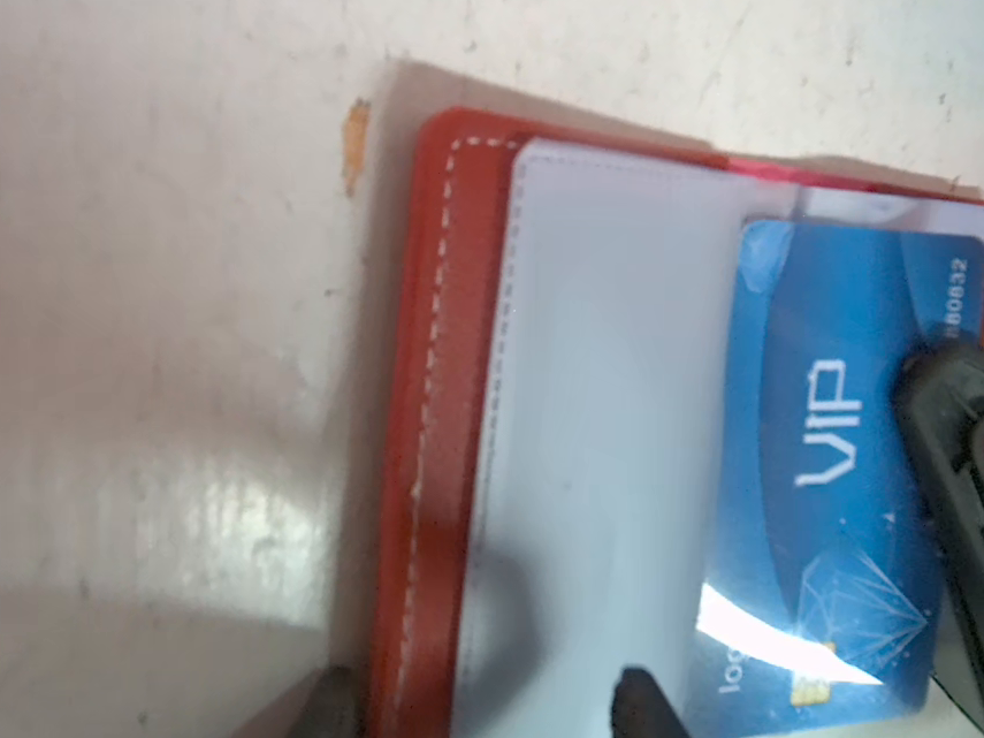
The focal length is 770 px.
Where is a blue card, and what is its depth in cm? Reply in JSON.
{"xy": [821, 591], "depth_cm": 13.5}
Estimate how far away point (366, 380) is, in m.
0.091
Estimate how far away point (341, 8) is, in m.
0.080
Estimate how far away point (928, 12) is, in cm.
15.0
